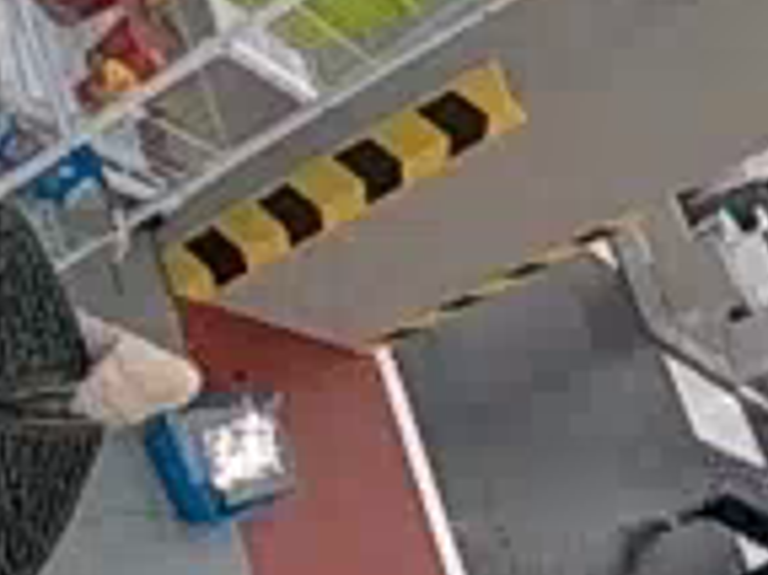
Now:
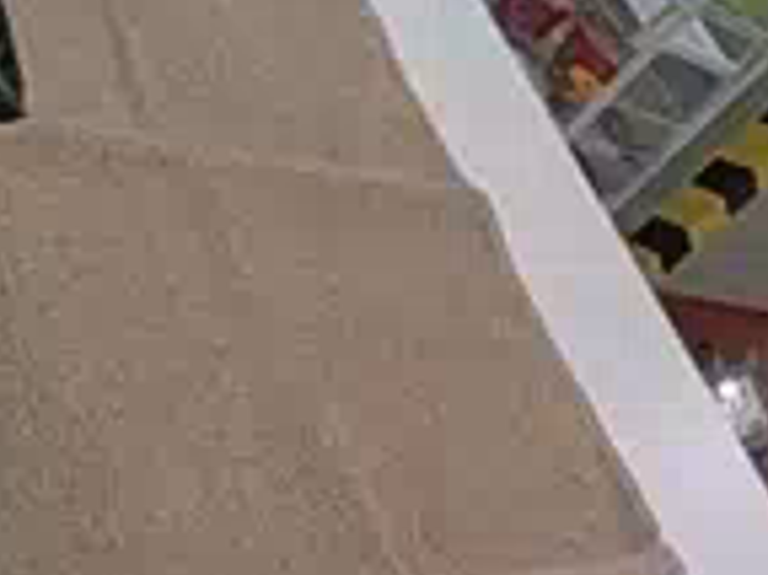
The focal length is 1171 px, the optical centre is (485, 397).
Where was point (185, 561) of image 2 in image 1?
out of view
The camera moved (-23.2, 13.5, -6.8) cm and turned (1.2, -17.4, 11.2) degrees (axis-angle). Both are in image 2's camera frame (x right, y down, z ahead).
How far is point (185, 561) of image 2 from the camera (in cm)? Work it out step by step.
In image 1: out of view, so can't triangulate
Estimated depth ≈ 32.6 cm
